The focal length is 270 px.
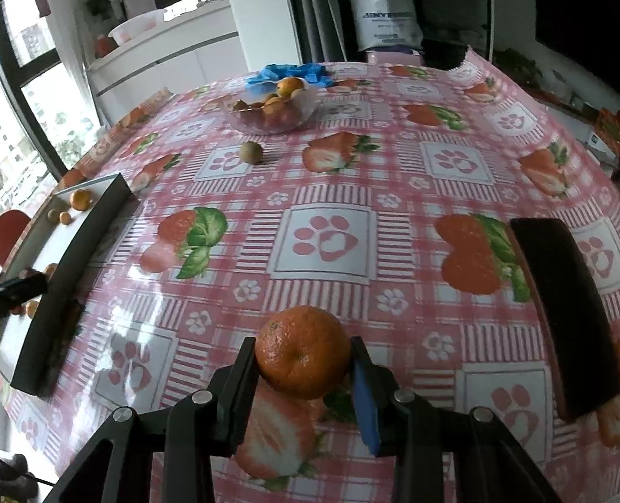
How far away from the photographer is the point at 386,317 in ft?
0.517

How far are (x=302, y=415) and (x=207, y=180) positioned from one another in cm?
25.5

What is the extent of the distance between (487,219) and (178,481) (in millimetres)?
251

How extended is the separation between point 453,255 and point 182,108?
2.006 feet

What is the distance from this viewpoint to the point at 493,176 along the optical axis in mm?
229

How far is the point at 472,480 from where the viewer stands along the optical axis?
0.042 m

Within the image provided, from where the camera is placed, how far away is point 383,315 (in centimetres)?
15.9

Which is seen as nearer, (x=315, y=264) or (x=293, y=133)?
(x=315, y=264)

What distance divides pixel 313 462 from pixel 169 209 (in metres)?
0.265

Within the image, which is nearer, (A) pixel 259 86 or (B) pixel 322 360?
(B) pixel 322 360

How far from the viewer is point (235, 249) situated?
0.687 feet

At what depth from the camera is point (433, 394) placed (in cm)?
12.4

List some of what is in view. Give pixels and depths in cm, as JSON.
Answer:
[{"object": "pink strawberry-print tablecloth", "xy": [331, 240], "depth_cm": 19.9}, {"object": "orange mandarin", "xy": [303, 351], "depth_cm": 9.3}]

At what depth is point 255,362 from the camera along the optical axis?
0.099 m

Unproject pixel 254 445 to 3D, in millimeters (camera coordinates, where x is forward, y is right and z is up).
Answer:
(117, -29, -103)

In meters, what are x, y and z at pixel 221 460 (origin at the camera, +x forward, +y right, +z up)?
(0.113, -0.049, -0.114)

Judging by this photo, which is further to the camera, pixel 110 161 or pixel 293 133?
pixel 110 161

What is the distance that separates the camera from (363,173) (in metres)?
0.246
